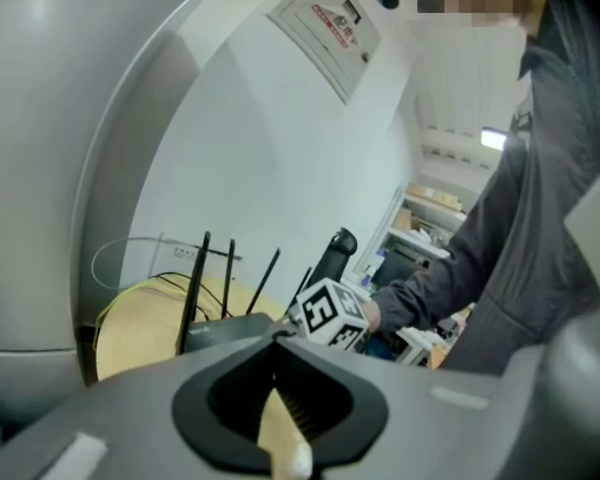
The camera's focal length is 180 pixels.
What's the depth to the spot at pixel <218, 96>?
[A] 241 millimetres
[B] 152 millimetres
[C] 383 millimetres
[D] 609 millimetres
C
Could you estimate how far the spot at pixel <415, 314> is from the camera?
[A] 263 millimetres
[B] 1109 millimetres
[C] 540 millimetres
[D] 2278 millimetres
A
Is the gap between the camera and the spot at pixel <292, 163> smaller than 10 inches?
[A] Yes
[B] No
B
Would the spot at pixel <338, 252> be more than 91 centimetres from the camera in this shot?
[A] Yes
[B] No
A
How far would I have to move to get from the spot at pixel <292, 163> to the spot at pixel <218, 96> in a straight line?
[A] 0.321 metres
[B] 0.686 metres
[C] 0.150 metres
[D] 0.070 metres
A
